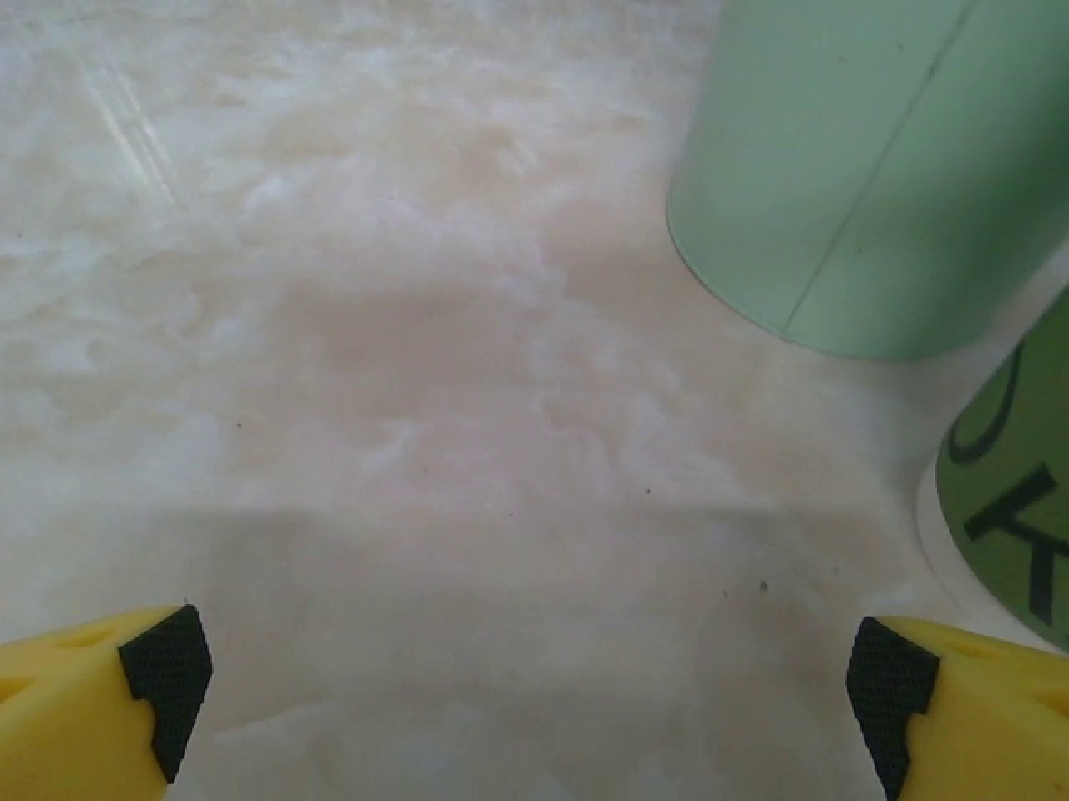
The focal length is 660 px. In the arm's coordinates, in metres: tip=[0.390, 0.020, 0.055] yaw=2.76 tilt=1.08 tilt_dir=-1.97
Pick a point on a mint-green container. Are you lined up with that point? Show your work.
Mint-green container: at (871, 187)
Spot straight below the gripper: (517, 708)
Offset right in the image ≈ 0.072 m
Offset up in the image ≈ 0.092 m
Image right, in the arm's axes = (cos(yaw), sin(yaw)) = (cos(2.76), sin(2.76)) = (-0.928, 0.372)
Image up, in the arm's axes = (-sin(yaw), cos(yaw)) = (-0.372, -0.928)
Move = offset right × image right + offset up × image up = 0.072 × (-0.928, 0.372) + 0.092 × (-0.372, -0.928) = (-0.101, -0.059) m
New position = tip + move = (0.390, 0.020) + (-0.101, -0.059) = (0.289, -0.039) m
Distance to move = √((-0.101)² + (-0.059)²) = 0.117 m
Lined up (within 0.02 m)? 0.117 ≥ 0.02, so no
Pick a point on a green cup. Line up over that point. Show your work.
Green cup: at (1004, 454)
Spot straight below the gripper: (517, 708)
Offset right in the image ≈ 0.085 m
Offset up in the image ≈ 0.035 m
Image right, in the arm's axes = (cos(yaw), sin(yaw)) = (cos(2.76), sin(2.76)) = (-0.928, 0.372)
Image up, in the arm's axes = (-sin(yaw), cos(yaw)) = (-0.372, -0.928)
Move = offset right × image right + offset up × image up = 0.085 × (-0.928, 0.372) + 0.035 × (-0.372, -0.928) = (-0.092, -0.001) m
New position = tip + move = (0.390, 0.020) + (-0.092, -0.001) = (0.298, 0.019) m
Distance to move = √((-0.092)² + (-0.001)²) = 0.092 m
Already lined up (within 0.02 m)? 0.092 ≥ 0.02, so no
